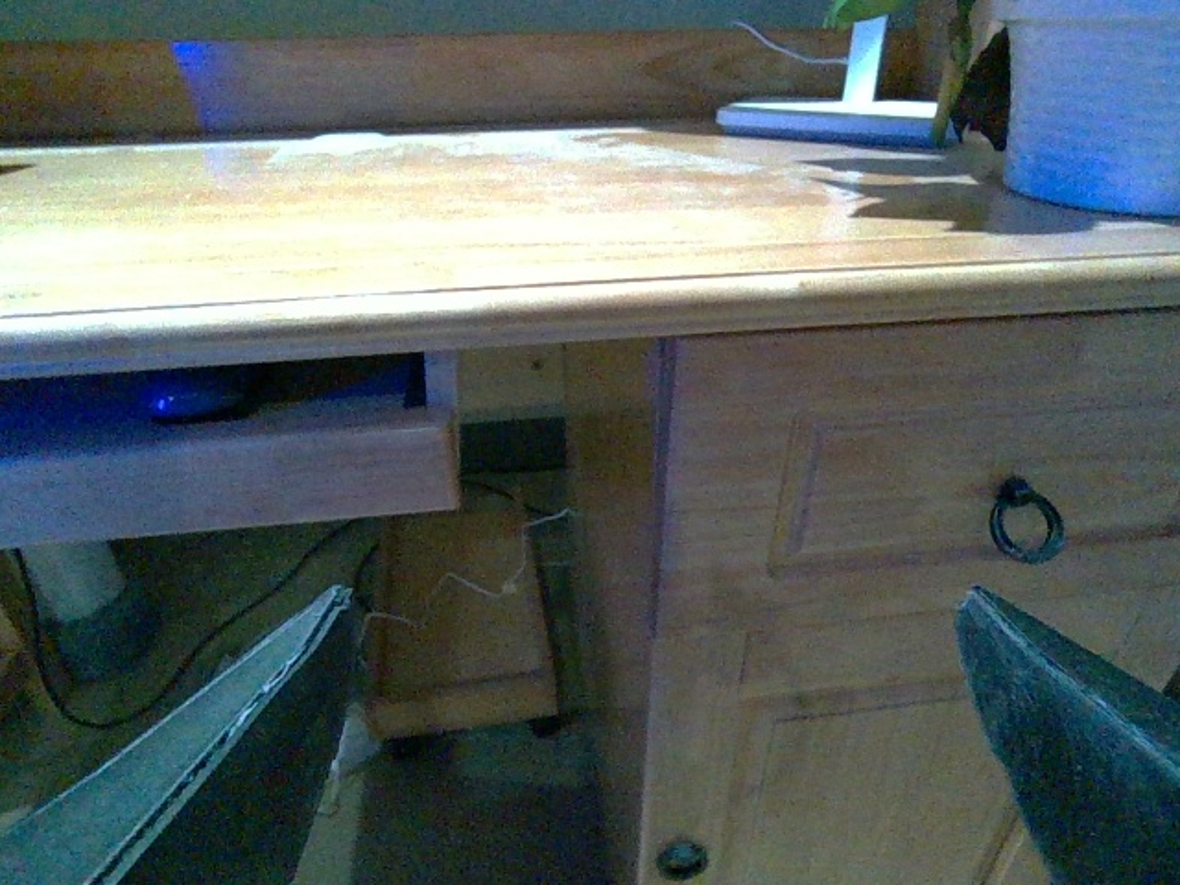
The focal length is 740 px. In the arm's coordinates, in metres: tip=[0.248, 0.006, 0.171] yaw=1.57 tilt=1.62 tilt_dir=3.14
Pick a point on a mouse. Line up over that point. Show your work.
Mouse: at (201, 391)
Spot straight below the gripper: (646, 785)
Gap right in the image ≈ -0.183 m
Gap up in the image ≈ 0.222 m
Image right, in the arm's axes = (cos(yaw), sin(yaw)) = (cos(1.57), sin(1.57)) = (0.001, 1.000)
Image up, in the arm's axes = (-sin(yaw), cos(yaw)) = (-1.000, 0.001)
Move = gap right × image right + gap up × image up = -0.183 × (0.001, 1.000) + 0.222 × (-1.000, 0.001) = (-0.222, -0.183) m
New position = tip + move = (0.248, 0.006) + (-0.222, -0.183) = (0.026, -0.177) m
Length of the move = √((-0.222)² + (-0.183)²) = 0.288 m
Already lined up (within 0.02 m)? 0.288 ≥ 0.02, so no
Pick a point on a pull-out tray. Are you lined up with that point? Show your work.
Pull-out tray: at (242, 478)
Spot straight below the gripper: (646, 785)
Gap right in the image ≈ -0.168 m
Gap up in the image ≈ 0.208 m
Image right, in the arm's axes = (cos(yaw), sin(yaw)) = (cos(1.57), sin(1.57)) = (0.001, 1.000)
Image up, in the arm's axes = (-sin(yaw), cos(yaw)) = (-1.000, 0.001)
Move = gap right × image right + gap up × image up = -0.168 × (0.001, 1.000) + 0.208 × (-1.000, 0.001) = (-0.208, -0.168) m
New position = tip + move = (0.248, 0.006) + (-0.208, -0.168) = (0.040, -0.162) m
Length of the move = √((-0.208)² + (-0.168)²) = 0.267 m
Lined up (within 0.02 m)? 0.267 ≥ 0.02, so no
